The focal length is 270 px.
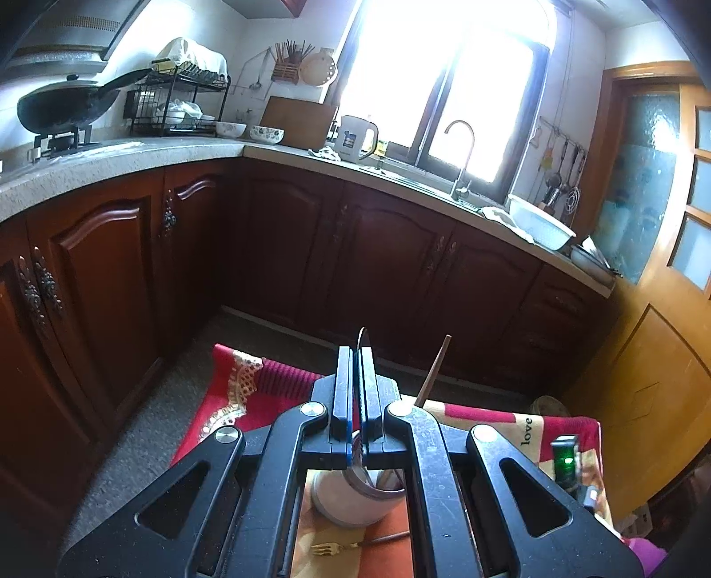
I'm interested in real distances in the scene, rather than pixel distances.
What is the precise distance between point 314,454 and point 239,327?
1.194 meters

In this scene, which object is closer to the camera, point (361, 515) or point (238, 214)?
point (361, 515)

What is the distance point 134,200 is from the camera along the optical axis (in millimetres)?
454

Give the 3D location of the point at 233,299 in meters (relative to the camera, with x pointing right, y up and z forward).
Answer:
(-0.535, -0.040, 1.157)

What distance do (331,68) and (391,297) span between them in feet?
3.977

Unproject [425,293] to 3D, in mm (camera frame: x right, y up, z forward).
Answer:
(282, -9, 1025)

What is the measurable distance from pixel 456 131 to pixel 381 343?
3.753 ft

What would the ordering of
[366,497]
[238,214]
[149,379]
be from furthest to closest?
[238,214], [149,379], [366,497]

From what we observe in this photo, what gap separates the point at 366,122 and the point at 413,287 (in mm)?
798

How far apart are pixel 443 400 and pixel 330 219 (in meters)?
0.922

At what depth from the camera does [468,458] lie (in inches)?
2.41

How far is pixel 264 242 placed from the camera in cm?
100.5

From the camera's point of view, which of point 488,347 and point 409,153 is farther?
point 409,153

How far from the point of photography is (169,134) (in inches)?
29.98

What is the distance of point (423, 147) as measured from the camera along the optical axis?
131.0cm

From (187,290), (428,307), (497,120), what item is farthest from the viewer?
(497,120)

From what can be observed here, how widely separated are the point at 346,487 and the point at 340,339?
0.981 meters

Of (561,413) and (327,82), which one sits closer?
(561,413)

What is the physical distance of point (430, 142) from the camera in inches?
50.79

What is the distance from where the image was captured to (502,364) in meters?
1.128

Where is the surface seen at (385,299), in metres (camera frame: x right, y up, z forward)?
(0.129, -0.035, 1.063)

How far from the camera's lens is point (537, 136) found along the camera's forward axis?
110.8 cm

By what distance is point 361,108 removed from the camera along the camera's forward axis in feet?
4.259
